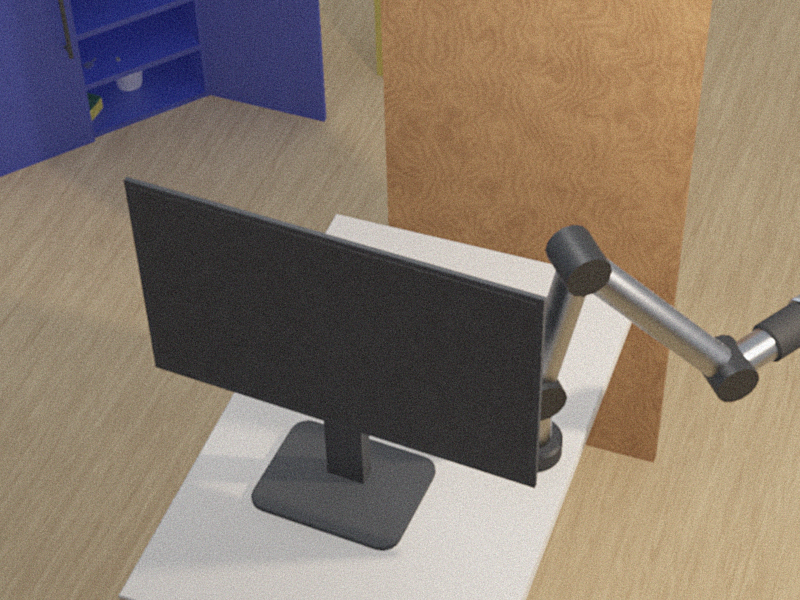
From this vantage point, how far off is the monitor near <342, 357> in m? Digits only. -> 2.32
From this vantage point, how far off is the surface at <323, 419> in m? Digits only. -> 2.43
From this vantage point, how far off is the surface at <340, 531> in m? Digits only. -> 2.45
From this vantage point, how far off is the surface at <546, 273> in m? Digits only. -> 2.80
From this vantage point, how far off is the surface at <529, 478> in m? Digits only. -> 2.33
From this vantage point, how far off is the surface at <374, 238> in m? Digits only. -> 2.87
